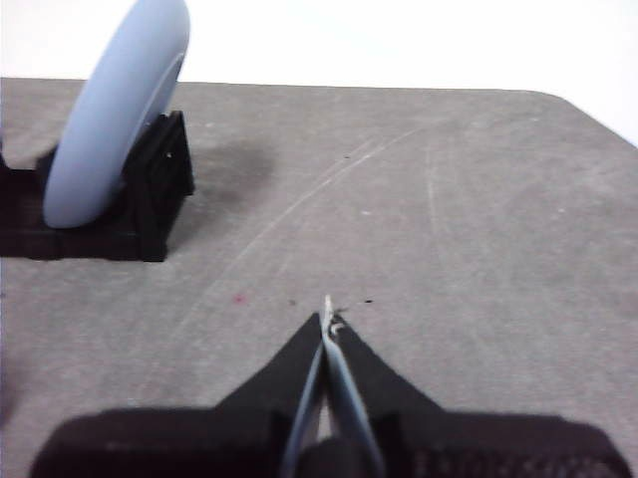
How far into the scene is the point at (504, 277), counting from the camera? I need it in millimetres. Digits only. 342
In the actual world, the point at (439, 21) is how far from the point at (579, 382)? I need it in millimetres. Digits only. 584
Which object has the greater depth, the point at (579, 382) or the point at (614, 62)? point at (614, 62)
Now determine: the point at (279, 434) or the point at (66, 44), which is farther from the camera? point at (66, 44)
please estimate depth for the point at (439, 21)
I need it in millimetres. Digits only. 678
